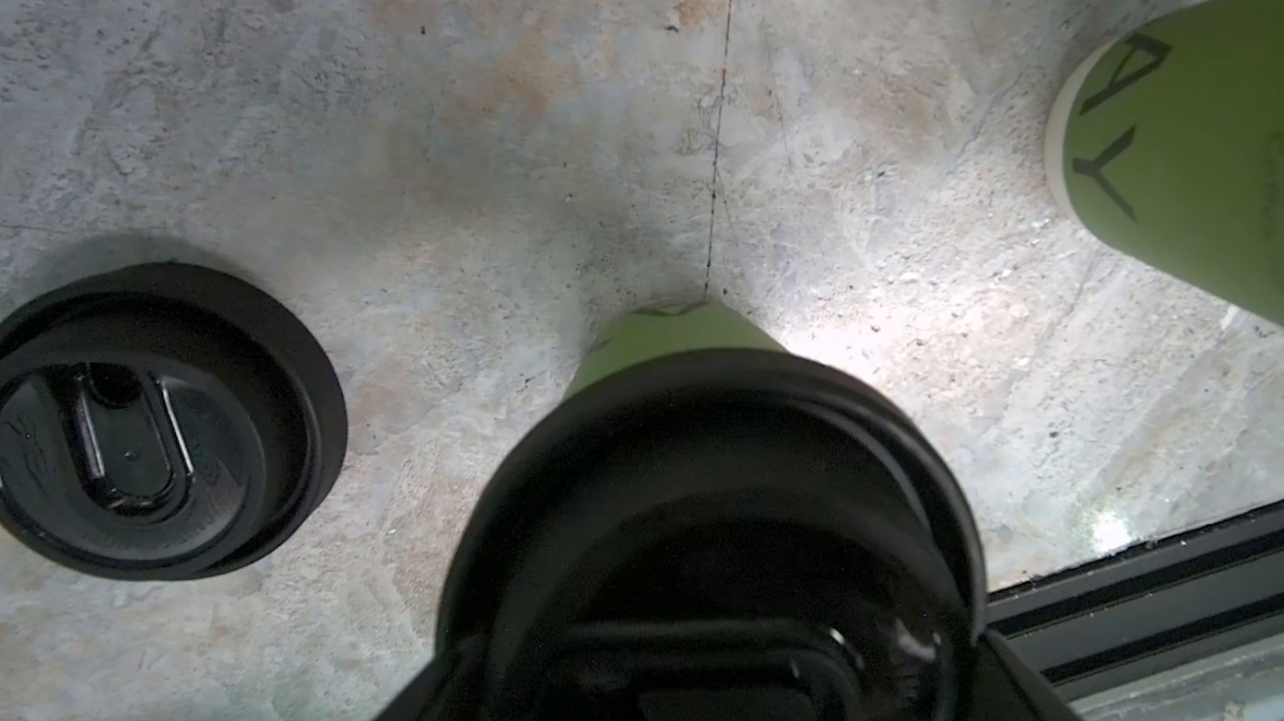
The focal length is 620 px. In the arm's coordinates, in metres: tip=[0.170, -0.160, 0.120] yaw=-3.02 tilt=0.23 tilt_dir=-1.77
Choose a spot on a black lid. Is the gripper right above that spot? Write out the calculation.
Black lid: pixel (152, 389)
Where the gripper would land: (719, 663)
Offset right in the image ~ -0.142 m
Offset up in the image ~ 0.013 m
Image right, in the arm's axes = (cos(yaw), sin(yaw)) = (cos(-3.02), sin(-3.02)) = (-0.993, -0.121)
Image up, in the arm's axes = (-sin(yaw), cos(yaw)) = (0.121, -0.993)
Move = offset right * image right + offset up * image up = -0.142 * (-0.993, -0.121) + 0.013 * (0.121, -0.993) = (0.143, 0.004) m
New position = tip + move = (0.170, -0.160) + (0.143, 0.004) = (0.313, -0.156) m
Length of the move = sqrt(0.143**2 + 0.004**2) = 0.143 m
Lined up (within 0.02 m)? 0.143 >= 0.02, so no
